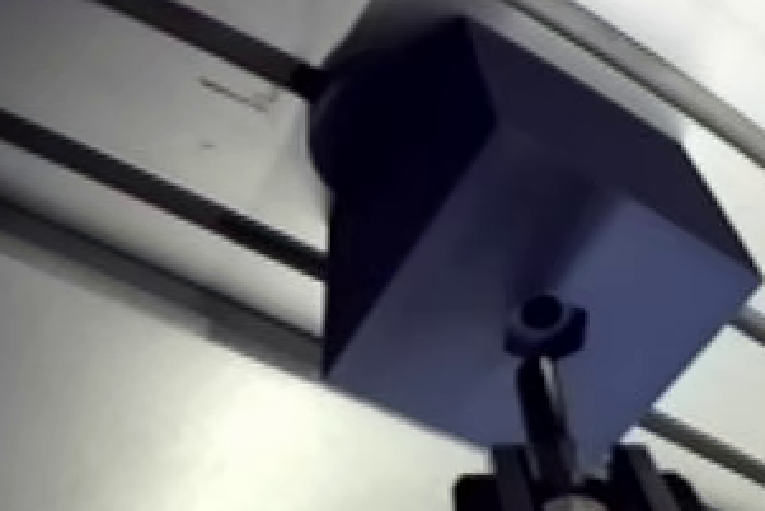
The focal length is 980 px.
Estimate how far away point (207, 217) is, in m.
0.280
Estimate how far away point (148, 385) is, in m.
0.298
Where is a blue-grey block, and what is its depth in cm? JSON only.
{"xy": [517, 194], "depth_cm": 19.4}
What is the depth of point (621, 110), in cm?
25.1
